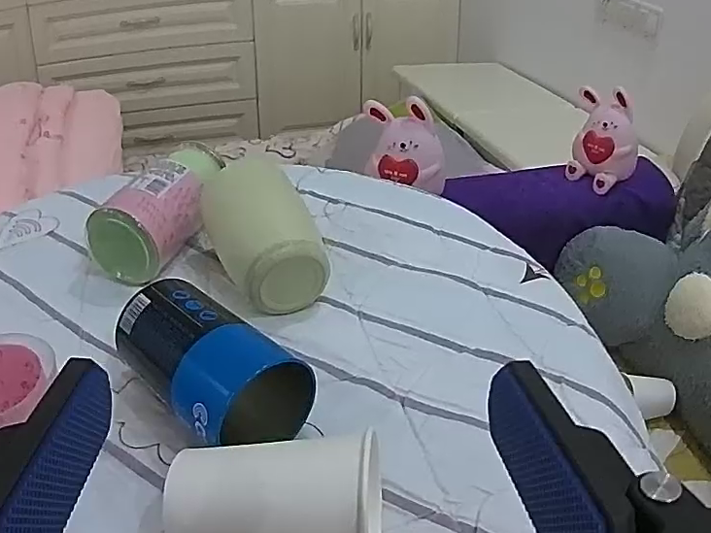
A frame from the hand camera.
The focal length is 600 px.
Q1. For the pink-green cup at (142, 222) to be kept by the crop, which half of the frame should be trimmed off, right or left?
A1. right

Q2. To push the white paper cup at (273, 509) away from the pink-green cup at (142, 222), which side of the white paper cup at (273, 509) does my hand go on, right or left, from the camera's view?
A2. left

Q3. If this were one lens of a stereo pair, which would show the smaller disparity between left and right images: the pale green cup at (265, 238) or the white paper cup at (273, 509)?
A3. the pale green cup

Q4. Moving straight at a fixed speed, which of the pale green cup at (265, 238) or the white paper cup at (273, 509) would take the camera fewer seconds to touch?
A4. the white paper cup

